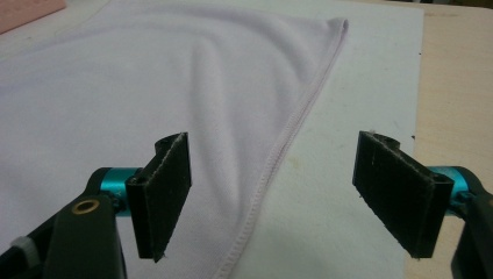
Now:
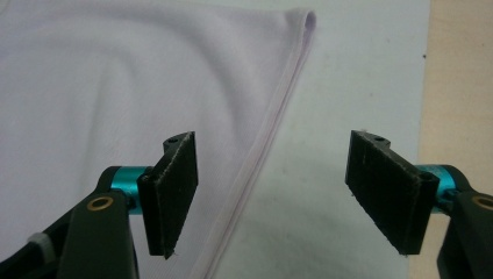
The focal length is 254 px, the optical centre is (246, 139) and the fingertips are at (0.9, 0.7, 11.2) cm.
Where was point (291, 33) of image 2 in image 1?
[332, 31]
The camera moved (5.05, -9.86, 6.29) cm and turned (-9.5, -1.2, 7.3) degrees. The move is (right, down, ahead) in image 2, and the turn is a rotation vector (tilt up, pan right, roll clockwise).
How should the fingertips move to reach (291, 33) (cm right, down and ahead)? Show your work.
Match in image 1: (332, 31)
Lens distortion: small
With the camera's turn undone = (332, 31) rotated by (9.5, 1.2, -7.3) degrees = (328, -36)
Disparity in y = -36 − 33 = -69 px
Pixels from centre = -36 − 139 = -175 px
Depth = (focal length × move down − pixels from centre × move ahead) / disparity = (254 × (-9.86) − (-175) × 6.29) / (-69) = (-2504.44 − (-1100.75)) / (-69) = -1403.69 / (-69) = 20.3 cm
Right of the camera = (x − centre x) × depth / focal length = (291 − 246) × 20.3 / 254 = 3.6 cm
Down from the camera = (y − centre y) × depth / focal length = (33 − 139) × 20.3 / 254 = -8.5 cm
From the fingertips = (right, down, depth) − fingertips = (3.6, -8.5, 20.3) − (0.9, 0.7, 11.2) = (2.7, -9.2, 9.1) cm
Would the fingertips close on that exact spot? no
